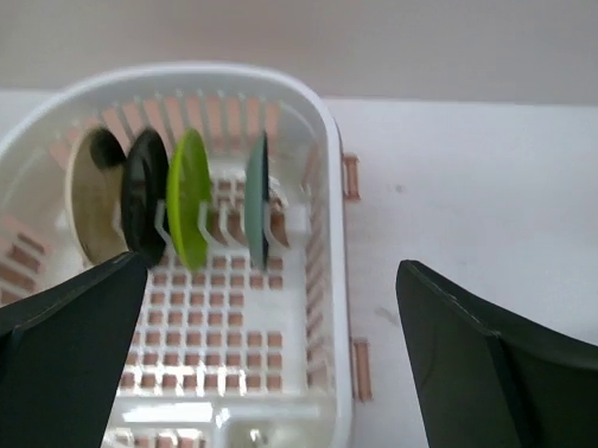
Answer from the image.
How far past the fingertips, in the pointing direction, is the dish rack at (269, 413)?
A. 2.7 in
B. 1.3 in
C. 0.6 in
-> B
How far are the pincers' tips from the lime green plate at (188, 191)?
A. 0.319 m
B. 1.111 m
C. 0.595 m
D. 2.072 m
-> A
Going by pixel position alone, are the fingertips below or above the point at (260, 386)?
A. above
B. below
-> A
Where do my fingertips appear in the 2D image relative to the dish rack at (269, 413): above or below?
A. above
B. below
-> A
